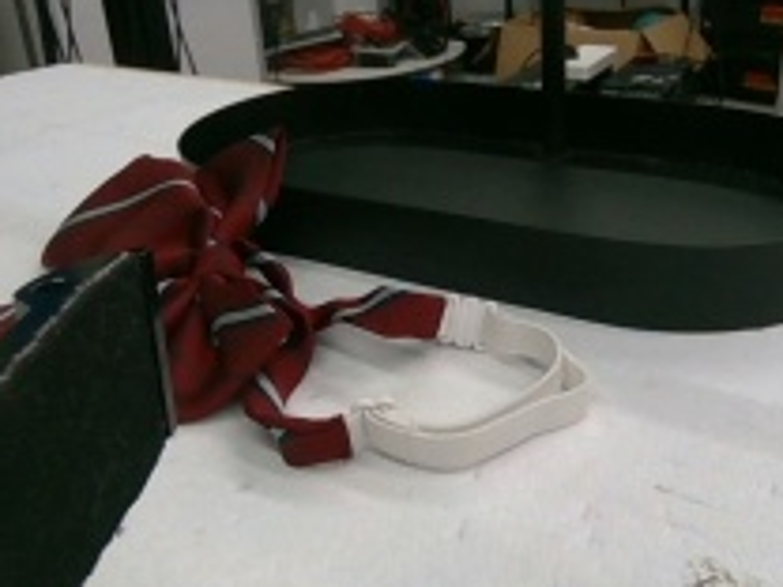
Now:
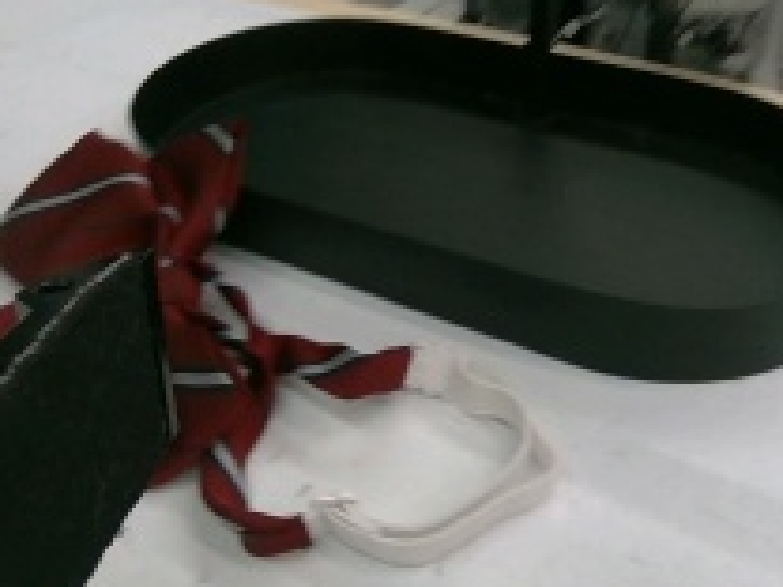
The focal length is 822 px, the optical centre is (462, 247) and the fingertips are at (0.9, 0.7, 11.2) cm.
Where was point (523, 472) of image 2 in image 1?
[556, 385]
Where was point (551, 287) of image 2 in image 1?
[575, 238]
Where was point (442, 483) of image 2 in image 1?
[477, 408]
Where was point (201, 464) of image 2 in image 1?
[244, 396]
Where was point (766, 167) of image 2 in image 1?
[773, 178]
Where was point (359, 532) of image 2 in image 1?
[397, 430]
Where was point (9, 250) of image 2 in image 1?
[64, 251]
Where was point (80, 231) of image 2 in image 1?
[133, 228]
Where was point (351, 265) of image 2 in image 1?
[384, 256]
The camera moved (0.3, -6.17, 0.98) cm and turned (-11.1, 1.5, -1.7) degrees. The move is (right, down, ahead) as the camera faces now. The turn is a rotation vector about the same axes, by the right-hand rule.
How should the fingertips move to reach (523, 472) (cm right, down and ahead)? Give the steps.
Same point in image 1: (556, 385)
Lens distortion: small
With the camera's turn undone = (556, 385) rotated by (11.1, -1.5, 1.7) degrees = (531, 227)
Disparity in y = 227 - 472 = -245 px
Pixels from centre = 227 - 247 = -20 px
Depth = (focal length * move down - pixels from centre * move ahead) / disparity = (822 * (-6.17) - (-20) * 0.98) / (-245) = (-5071.74 - (-19.6)) / (-245) = -5052.14 / (-245) = 20.6 cm
Right of the camera = (x - centre x) * depth / focal length = (523 - 462) * 20.6 / 822 = 1.5 cm
Down from the camera = (y - centre y) * depth / focal length = (472 - 247) * 20.6 / 822 = 5.6 cm
From the fingertips = (right, down, depth) - fingertips = (1.5, 5.6, 20.6) - (0.9, 0.7, 11.2) = (0.6, 4.9, 9.4) cm
Between the fingers? no
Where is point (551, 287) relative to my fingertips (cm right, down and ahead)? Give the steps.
Same point in image 1: (575, 238)
Lens distortion: small
With the camera's turn undone = (575, 238) rotated by (11.1, -1.5, 1.7) degrees = (558, 80)
Disparity in y = 80 - 287 = -207 px
Pixels from centre = 80 - 247 = -167 px
Depth = (focal length * move down - pixels from centre * move ahead) / disparity = (822 * (-6.17) - (-167) * 0.98) / (-207) = (-5071.74 - (-163.66)) / (-207) = -4908.08 / (-207) = 23.7 cm
Right of the camera = (x - centre x) * depth / focal length = (551 - 462) * 23.7 / 822 = 2.6 cm
Down from the camera = (y - centre y) * depth / focal length = (287 - 247) * 23.7 / 822 = 1.2 cm
From the fingertips = (right, down, depth) - fingertips = (2.6, 1.2, 23.7) - (0.9, 0.7, 11.2) = (1.7, 0.5, 12.5) cm
Between the fingers? no
